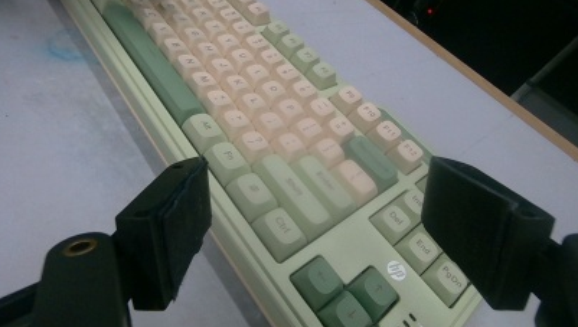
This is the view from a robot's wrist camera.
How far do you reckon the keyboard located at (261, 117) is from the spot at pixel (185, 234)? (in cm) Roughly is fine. I'd say 12 cm.
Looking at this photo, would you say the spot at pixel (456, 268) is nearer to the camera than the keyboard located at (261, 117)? Yep.
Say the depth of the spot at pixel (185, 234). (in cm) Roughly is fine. About 8 cm.
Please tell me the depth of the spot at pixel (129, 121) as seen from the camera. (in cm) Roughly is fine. Somewhere near 20 cm.
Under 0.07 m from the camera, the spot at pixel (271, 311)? Nope.
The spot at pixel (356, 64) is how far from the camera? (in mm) 335 mm from the camera.
